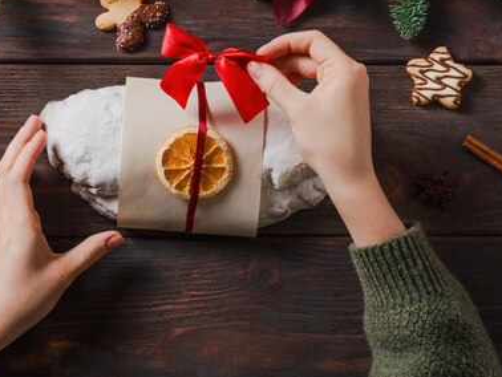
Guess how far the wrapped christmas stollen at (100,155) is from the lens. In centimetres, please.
74.3cm.
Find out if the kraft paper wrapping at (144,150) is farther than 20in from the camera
Yes.
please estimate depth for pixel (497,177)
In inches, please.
31.0in.
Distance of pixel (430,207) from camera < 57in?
Yes.
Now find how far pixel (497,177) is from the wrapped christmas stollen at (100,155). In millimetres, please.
307mm.
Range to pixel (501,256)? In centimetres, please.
78.0cm.
